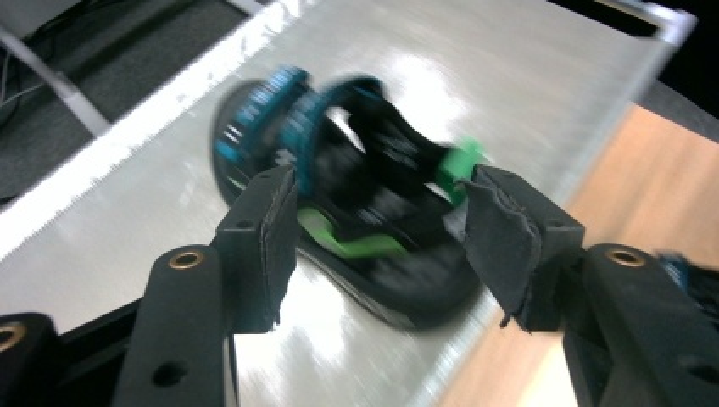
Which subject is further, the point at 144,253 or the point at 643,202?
the point at 643,202

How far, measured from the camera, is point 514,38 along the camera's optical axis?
0.888ft

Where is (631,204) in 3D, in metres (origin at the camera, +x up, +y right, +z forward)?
(-0.001, 0.304, 0.408)

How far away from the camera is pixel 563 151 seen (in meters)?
0.23

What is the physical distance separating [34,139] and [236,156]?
1.57 m

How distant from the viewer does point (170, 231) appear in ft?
0.74

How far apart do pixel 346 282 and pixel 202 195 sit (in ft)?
0.38

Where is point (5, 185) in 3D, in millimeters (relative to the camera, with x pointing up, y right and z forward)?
(61, -1190, 1230)

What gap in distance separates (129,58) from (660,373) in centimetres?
181.6

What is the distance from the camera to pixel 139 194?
0.24m

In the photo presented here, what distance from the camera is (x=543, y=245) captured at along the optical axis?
0.08 m

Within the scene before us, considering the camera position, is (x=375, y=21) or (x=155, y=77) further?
(x=155, y=77)

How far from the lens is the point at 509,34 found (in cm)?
27.2

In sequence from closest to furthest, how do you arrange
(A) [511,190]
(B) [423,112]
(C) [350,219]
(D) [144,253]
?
(A) [511,190], (C) [350,219], (D) [144,253], (B) [423,112]

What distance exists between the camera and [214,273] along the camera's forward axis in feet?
0.23

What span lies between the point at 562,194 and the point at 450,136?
76 millimetres

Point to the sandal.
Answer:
(356, 211)

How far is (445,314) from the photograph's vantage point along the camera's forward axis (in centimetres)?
17.9
